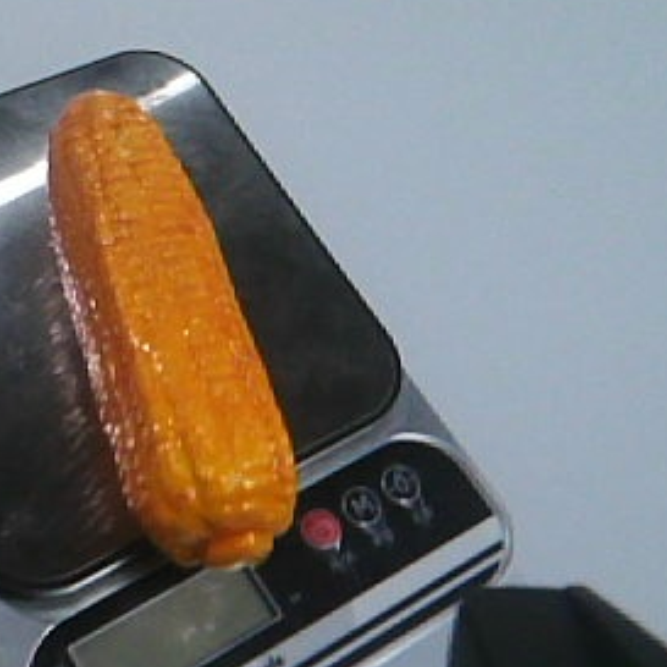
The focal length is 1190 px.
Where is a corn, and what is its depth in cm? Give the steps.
Pixel: (186, 406)
Edge pixels: (86, 356), (237, 306)
Size in the image = √((237 − 86)² + (356 − 306)²) = 159 px
Real size ≈ 4.0 cm
Depth = focal length × real size ÷ size in the image = 1190 × 4.0 ÷ 159 = 29.9 cm
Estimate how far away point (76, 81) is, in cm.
36.4
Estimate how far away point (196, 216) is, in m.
0.305
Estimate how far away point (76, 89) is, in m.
0.362
